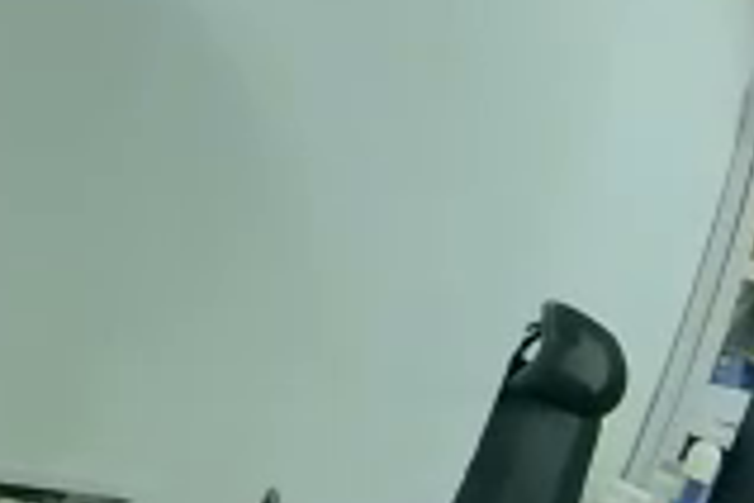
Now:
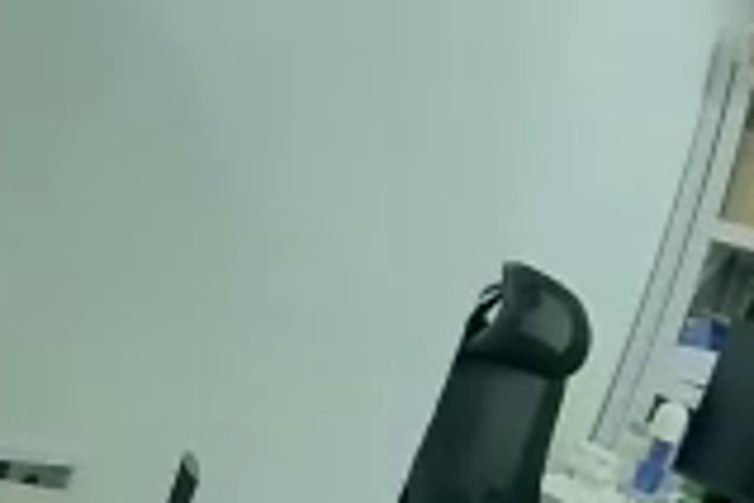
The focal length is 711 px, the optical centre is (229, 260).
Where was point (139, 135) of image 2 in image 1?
[205, 175]
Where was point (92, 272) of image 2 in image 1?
[156, 308]
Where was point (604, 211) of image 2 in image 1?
[641, 251]
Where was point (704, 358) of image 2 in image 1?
[736, 397]
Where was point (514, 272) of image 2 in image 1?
[554, 311]
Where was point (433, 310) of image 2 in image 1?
[478, 349]
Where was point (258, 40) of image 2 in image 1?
[319, 84]
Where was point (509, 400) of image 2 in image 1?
[546, 438]
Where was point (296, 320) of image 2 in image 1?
[347, 357]
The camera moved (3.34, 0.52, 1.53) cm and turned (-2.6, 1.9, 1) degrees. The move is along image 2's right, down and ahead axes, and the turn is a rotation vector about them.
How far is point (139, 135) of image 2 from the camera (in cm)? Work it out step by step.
In image 1: (205, 175)
Lens distortion: small
Corrected for the turn = (205, 175) rotated by (2.6, -1.9, -1) degrees = (179, 143)
Parallax in x = 179 − 139 = 40 px
Pixels from centre = 179 − 229 = -50 px
Depth = (focal length × move right − pixels from centre × move ahead) / parallax = (711 × 3.34 − (-50) × 1.53) / 40 = (2374.74 − (-76.5)) / 40 = 2451.24 / 40 = 61.3 cm
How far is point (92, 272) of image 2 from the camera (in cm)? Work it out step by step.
In image 1: (156, 308)
Lens distortion: small
Corrected for the turn = (156, 308) rotated by (2.6, -1.9, -1) degrees = (133, 277)
Parallax in x = 133 − 92 = 41 px
Pixels from centre = 133 − 229 = -96 px
Depth = (focal length × move right − pixels from centre × move ahead) / parallax = (711 × 3.34 − (-96) × 1.53) / 41 = (2374.74 − (-146.88)) / 41 = 2521.62 / 41 = 61.5 cm
